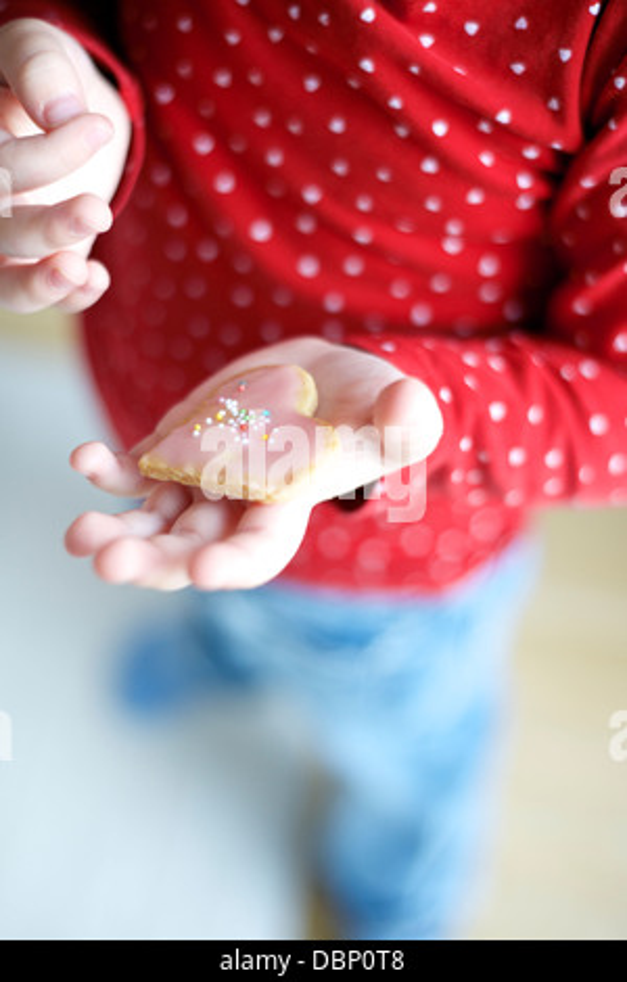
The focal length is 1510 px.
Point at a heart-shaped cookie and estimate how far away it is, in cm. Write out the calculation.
Pixel: (249, 439)
Endpoints: (143, 473), (327, 423)
Apparent size = sqrt((327 - 143)^2 + (473 - 423)^2) = 191 px
Actual size: about 5.5 cm
Depth = focal length * actual size / apparent size = 1510 * 5.5 / 191 = 43.5 cm
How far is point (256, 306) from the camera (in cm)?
57.8
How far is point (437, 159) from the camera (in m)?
0.516
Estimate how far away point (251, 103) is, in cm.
53.3
